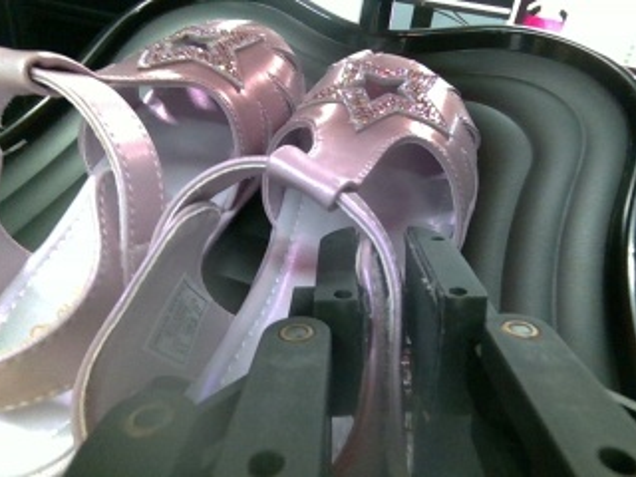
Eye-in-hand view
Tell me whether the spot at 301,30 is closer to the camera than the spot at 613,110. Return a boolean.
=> false
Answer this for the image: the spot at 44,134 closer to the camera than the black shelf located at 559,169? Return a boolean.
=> false
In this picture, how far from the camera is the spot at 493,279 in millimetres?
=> 152 mm
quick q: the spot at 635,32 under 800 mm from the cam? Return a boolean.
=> false
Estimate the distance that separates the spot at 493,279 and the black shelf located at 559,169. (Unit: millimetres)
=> 64 mm
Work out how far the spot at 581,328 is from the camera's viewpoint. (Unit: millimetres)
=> 135 mm
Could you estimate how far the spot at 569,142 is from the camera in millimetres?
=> 183 mm
